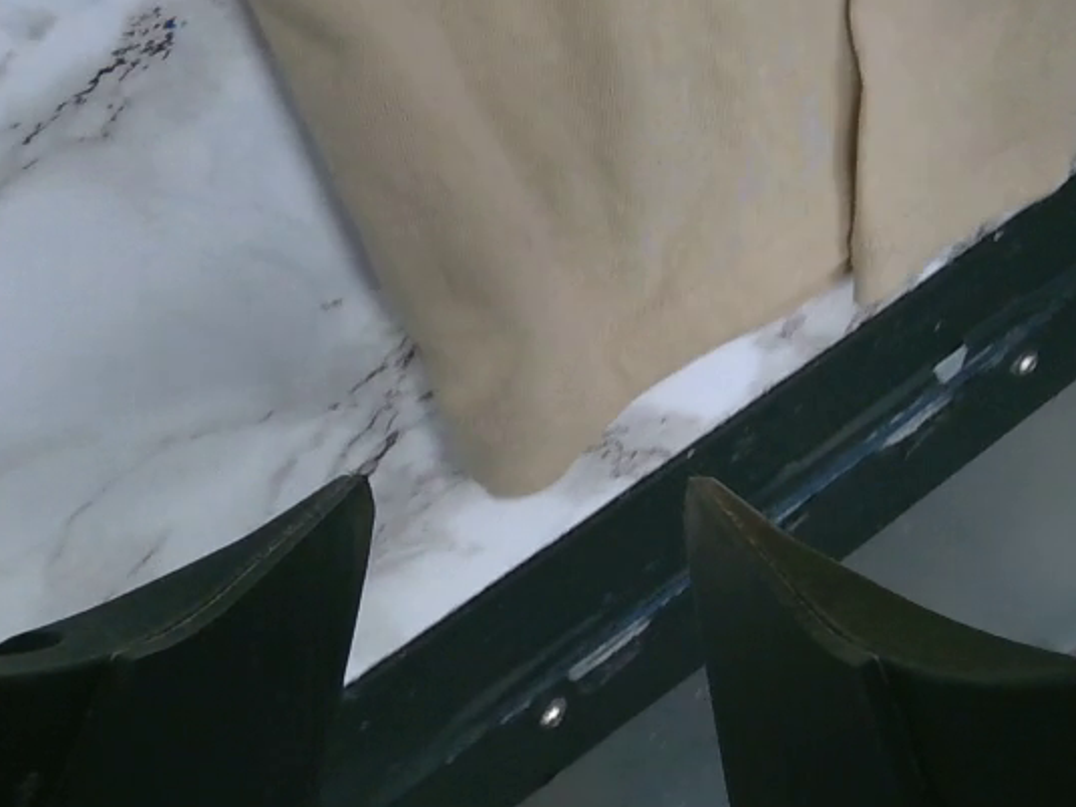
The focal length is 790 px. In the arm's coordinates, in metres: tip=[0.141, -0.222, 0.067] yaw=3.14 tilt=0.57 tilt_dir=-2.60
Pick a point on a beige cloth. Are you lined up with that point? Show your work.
Beige cloth: at (586, 115)
Spot straight below the gripper: (434, 378)
Offset right in the picture ≈ 0.043 m
Offset up in the picture ≈ 0.054 m
Picture right, in the arm's axes = (cos(yaw), sin(yaw)) = (cos(3.14), sin(3.14)) = (-1.000, 0.002)
Picture up, in the arm's axes = (-sin(yaw), cos(yaw)) = (-0.002, -1.000)
Move = offset right × picture right + offset up × picture up = 0.043 × (-1.000, 0.002) + 0.054 × (-0.002, -1.000) = (-0.043, -0.054) m
New position = tip + move = (0.141, -0.222) + (-0.043, -0.054) = (0.098, -0.276) m
Distance to move = √((-0.043)² + (-0.054)²) = 0.069 m
Lined up (within 0.02 m)? 0.069 ≥ 0.02, so no
